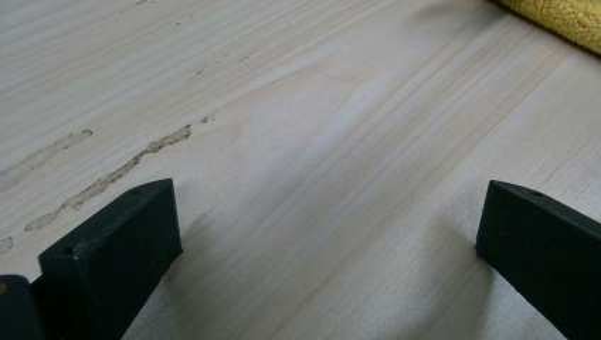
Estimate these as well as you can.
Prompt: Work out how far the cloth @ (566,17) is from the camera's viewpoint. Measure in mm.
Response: 135 millimetres

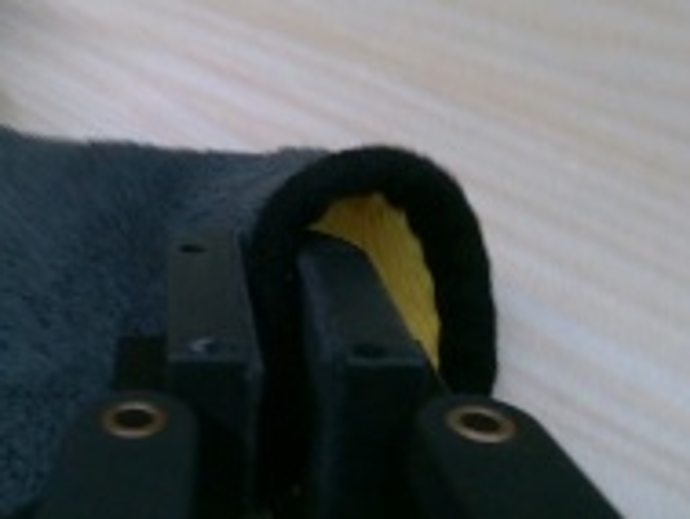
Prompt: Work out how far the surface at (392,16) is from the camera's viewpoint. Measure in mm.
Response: 193 millimetres

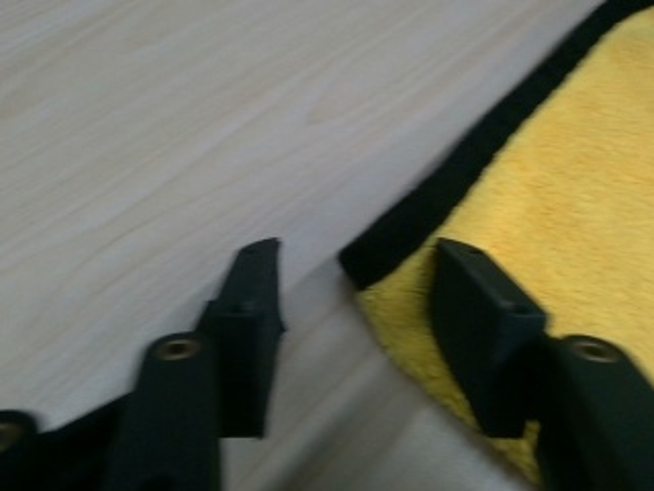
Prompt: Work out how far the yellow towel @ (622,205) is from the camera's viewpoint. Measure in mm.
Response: 112 millimetres

